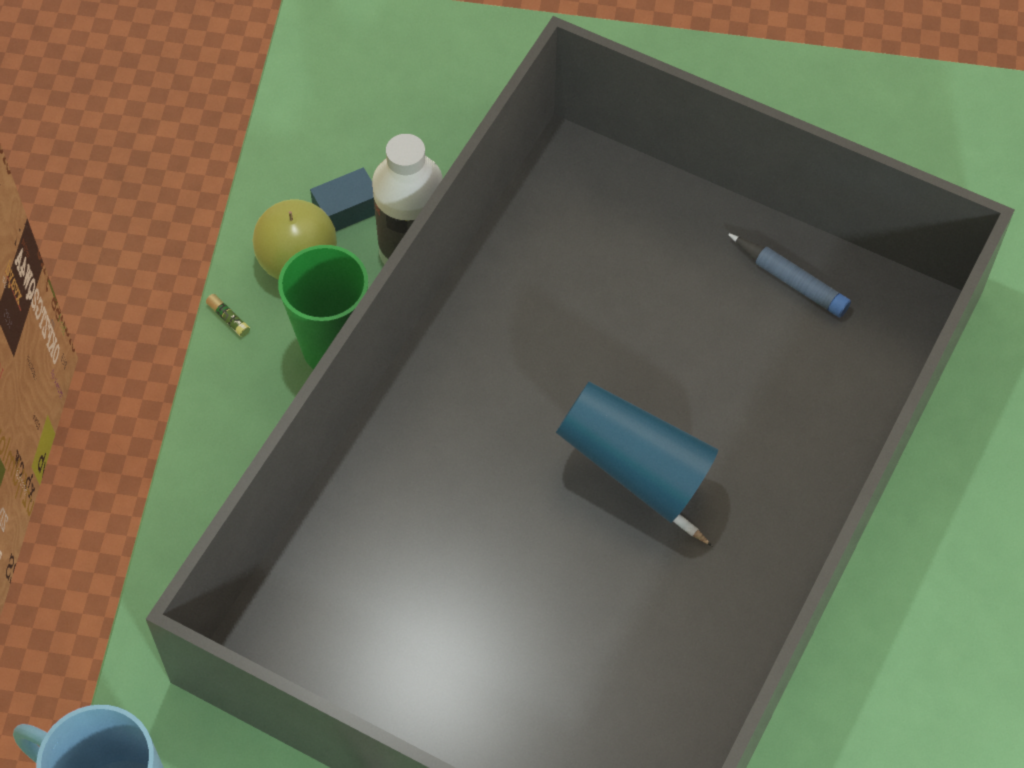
1. Tell me whether the mug at (90, 741) is closer to the camera than the marker at (795, 277).
yes
2. Tell me the distance from the viewpoint to the cup at (638, 449).
1.49 m
3. point (235, 683) further than 1 m from cam
yes
4. the camera and the battery at (228, 315) less than 1 m apart?
no
5. Say the depth of point (601, 629).
1.50 m
6. Point (688, 279) is how far from the camera?
1.65 m
7. Find the depth of point (883, 413).
1.59 m
